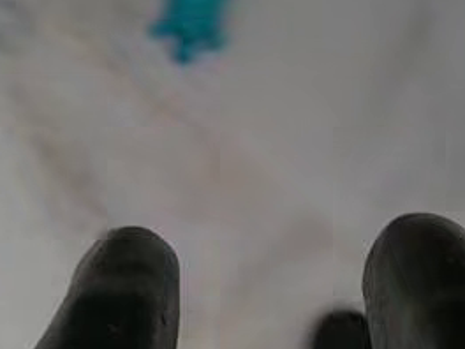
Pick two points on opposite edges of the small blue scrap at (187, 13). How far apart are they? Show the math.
True span: about 6.1 cm
Opposite edges: (159, 8), (226, 21)
Apparent span = sqrt((226 - 159)^2 + (21 - 8)^2) = 68 px
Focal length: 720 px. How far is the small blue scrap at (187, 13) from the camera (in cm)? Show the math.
Distance = focal length * true span / apparent span = 720 * 6.1 / 68 = 64.6 cm
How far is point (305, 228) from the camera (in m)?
0.630
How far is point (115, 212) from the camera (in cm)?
63.4
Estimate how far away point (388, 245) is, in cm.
10.2
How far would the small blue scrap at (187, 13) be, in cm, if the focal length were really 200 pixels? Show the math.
Distance = focal length * true span / apparent span = 200 * 6.1 / 68 = 17.9 cm
